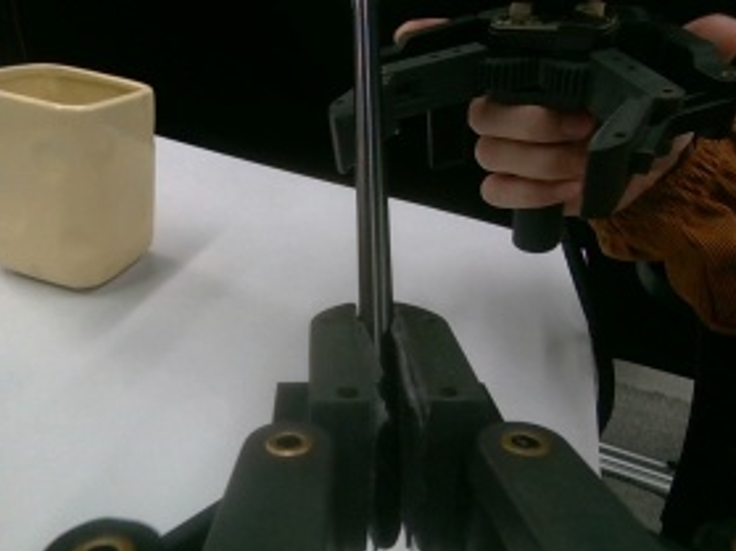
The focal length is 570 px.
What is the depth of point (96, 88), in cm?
34.5
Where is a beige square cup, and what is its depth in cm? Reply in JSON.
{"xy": [61, 125], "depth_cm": 28.3}
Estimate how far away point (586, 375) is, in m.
0.350
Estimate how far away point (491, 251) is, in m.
0.486
